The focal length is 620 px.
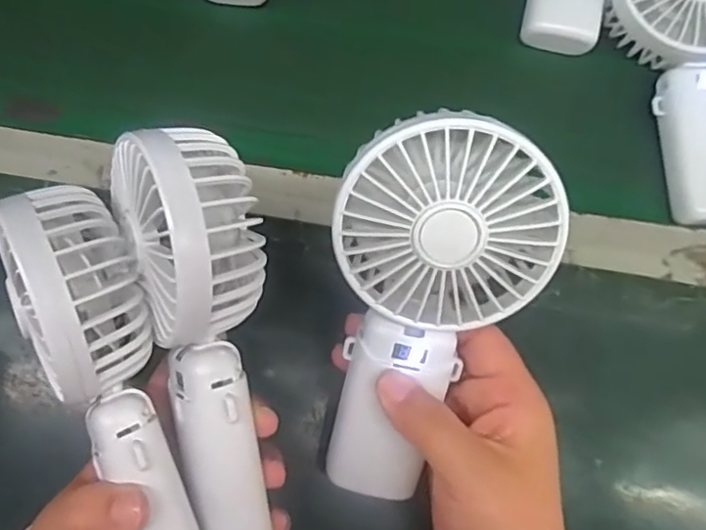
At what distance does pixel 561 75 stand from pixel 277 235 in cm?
29.5

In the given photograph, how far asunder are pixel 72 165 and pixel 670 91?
359mm

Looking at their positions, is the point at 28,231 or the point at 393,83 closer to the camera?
the point at 28,231

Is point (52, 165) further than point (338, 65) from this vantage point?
No

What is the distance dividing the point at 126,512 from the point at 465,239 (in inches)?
6.40

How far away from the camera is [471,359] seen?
29.4 centimetres

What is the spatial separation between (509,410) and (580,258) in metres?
0.14

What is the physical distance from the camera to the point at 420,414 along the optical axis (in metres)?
0.27

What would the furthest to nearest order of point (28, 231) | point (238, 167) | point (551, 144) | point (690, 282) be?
point (551, 144), point (690, 282), point (238, 167), point (28, 231)

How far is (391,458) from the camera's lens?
11.70 inches

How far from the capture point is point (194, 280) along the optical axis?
218 mm

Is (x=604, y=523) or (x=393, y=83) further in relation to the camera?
(x=393, y=83)

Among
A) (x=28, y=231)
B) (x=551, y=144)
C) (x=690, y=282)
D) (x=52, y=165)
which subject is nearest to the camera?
(x=28, y=231)

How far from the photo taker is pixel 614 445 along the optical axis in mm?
363

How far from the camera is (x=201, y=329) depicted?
234 mm

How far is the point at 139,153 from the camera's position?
8.78 inches

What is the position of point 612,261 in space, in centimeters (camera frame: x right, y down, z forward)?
(14.7, -0.4, 38.7)

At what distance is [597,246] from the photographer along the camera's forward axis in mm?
388

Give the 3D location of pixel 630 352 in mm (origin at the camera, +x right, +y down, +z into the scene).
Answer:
(147, 46, 369)

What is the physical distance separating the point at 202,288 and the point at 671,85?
0.32 m

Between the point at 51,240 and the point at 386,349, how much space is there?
14.8 cm

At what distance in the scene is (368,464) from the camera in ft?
0.98

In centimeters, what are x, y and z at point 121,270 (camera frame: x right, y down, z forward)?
(-9.6, 0.2, 24.6)
